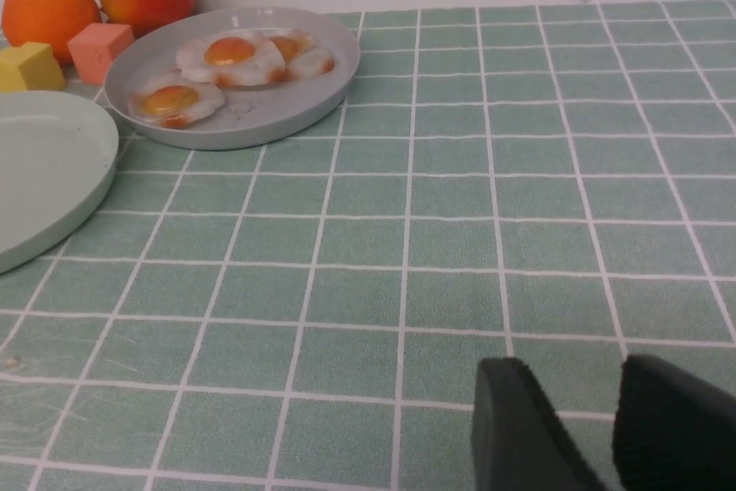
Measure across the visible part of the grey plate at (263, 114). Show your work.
Actual size ≈ 18.3 cm
Edge pixels: (106, 93), (359, 63)
Apparent size = √((359 − 106)² + (93 − 63)²) = 255 px
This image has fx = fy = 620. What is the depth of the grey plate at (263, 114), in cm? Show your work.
Depth = focal length × actual size / apparent size = 620 × 18.3 / 255 = 44.5 cm
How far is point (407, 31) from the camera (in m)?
0.509
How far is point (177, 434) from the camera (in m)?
0.264
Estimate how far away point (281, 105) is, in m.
0.440
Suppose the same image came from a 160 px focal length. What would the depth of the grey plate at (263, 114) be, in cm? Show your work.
Depth = focal length × actual size / apparent size = 160 × 18.3 / 255 = 11.5 cm
